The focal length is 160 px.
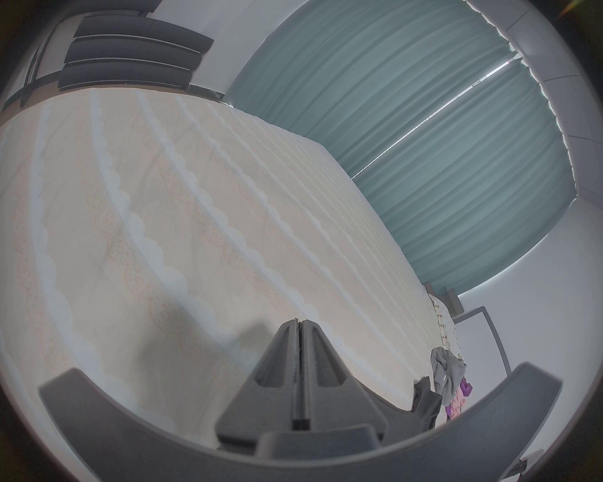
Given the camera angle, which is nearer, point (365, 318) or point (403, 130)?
point (365, 318)

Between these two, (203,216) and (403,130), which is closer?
(203,216)

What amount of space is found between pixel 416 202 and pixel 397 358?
135.8 centimetres

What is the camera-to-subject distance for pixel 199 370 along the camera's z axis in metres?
0.080

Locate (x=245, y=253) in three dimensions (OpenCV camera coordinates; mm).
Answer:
(-56, 12, 161)

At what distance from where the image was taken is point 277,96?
1331 millimetres

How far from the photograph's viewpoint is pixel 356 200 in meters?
0.733

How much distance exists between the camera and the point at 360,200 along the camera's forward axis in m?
0.808

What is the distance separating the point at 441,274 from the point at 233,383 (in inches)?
78.97

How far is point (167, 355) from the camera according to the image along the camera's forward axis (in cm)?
7.1

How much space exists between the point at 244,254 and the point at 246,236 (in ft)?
0.076

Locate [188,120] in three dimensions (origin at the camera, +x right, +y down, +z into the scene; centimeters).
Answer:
(-18.4, -19.7, 19.5)

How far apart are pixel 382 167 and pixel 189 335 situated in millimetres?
1512

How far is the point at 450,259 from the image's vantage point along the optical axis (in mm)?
1262

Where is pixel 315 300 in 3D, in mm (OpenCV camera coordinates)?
(18, 73, 195)

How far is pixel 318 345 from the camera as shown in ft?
0.225

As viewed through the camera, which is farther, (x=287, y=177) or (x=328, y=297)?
(x=287, y=177)

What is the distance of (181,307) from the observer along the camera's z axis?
0.094m

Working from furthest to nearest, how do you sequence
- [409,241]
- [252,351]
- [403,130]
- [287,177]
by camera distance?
[409,241] > [403,130] > [287,177] > [252,351]

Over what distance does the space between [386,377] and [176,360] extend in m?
0.308

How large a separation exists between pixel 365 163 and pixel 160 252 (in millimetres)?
1488

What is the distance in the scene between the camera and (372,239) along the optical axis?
0.554m

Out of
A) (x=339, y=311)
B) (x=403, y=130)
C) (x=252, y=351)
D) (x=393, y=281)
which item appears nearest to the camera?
(x=252, y=351)
